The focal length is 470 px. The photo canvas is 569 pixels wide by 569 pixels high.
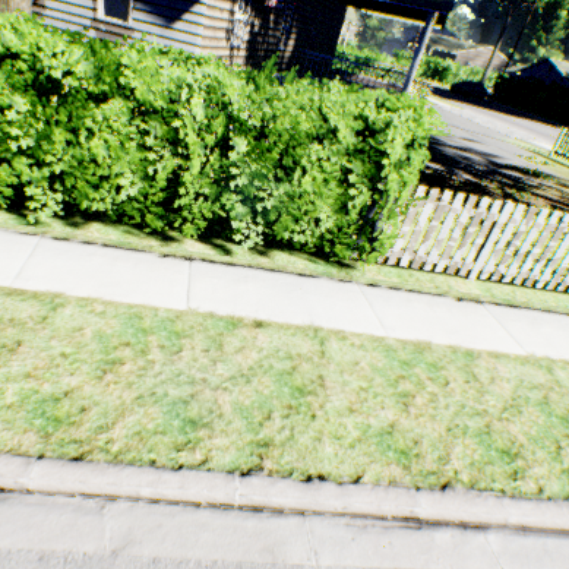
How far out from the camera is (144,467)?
10.1ft

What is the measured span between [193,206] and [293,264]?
5.41 ft

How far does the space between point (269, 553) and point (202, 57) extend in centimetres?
570

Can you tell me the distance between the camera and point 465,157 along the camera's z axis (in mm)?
18015

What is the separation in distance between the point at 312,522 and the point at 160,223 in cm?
399

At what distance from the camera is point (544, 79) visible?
205 ft

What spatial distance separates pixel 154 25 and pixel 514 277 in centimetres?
1042

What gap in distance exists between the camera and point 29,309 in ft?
13.4

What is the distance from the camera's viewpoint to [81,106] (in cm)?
509

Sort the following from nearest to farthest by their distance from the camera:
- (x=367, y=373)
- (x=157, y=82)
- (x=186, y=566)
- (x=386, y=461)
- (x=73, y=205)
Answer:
(x=186, y=566) → (x=386, y=461) → (x=367, y=373) → (x=157, y=82) → (x=73, y=205)

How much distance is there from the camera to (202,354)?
4.23 metres

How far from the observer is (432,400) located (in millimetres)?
4585

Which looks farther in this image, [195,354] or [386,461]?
[195,354]

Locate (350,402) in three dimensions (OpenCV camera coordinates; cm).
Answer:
(55, 104, 422)

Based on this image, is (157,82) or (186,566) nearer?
(186,566)

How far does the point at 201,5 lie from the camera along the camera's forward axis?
1137cm

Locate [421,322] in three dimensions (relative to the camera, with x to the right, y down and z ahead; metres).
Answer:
(1.61, 0.45, 5.87)

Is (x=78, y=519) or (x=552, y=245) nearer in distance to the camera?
(x=78, y=519)

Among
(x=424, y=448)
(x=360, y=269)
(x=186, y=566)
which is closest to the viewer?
(x=186, y=566)

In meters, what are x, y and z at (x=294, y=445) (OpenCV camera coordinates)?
(0.06, 1.22, 3.62)

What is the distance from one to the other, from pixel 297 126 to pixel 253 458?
154 inches

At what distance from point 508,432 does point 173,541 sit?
3143mm

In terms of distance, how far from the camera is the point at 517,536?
3.66 m
